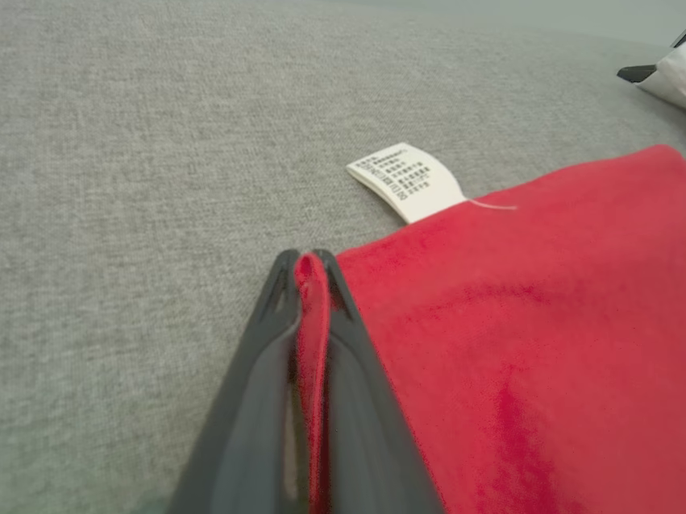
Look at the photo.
Question: Between the spot at pixel (566, 503) and the spot at pixel (522, 41), what's closest to the camera?
Answer: The spot at pixel (566, 503).

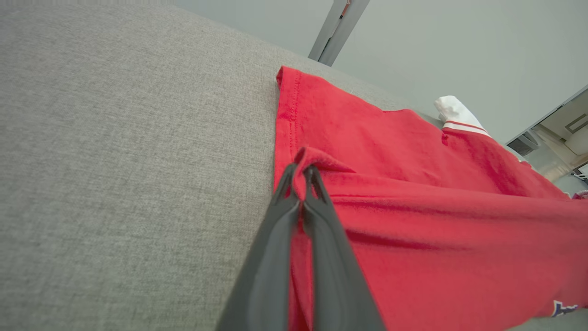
Question: Between the spot at pixel (227, 157) and the spot at pixel (470, 37), what's closest to the camera?
Answer: The spot at pixel (227, 157).

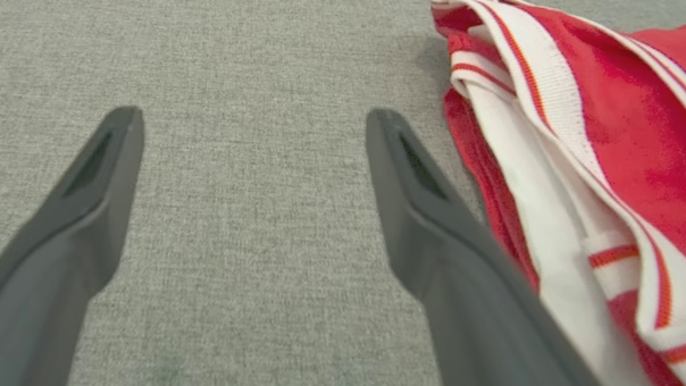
Question: Between the spot at pixel (27, 164) and the spot at pixel (660, 56), what's closest to the camera?
Answer: The spot at pixel (27, 164).

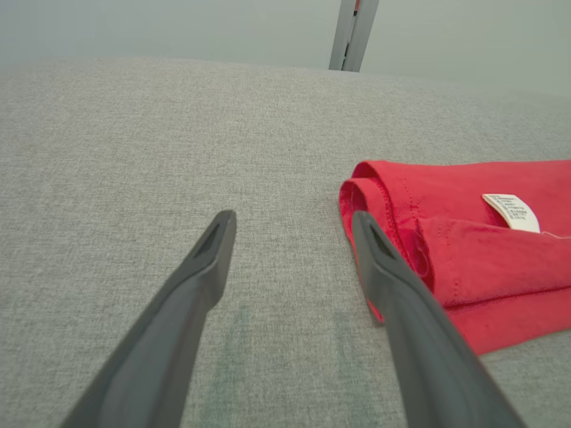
Question: Between the spot at pixel (326, 13) and the spot at pixel (207, 187), what's closest to the camera?
Answer: The spot at pixel (207, 187).

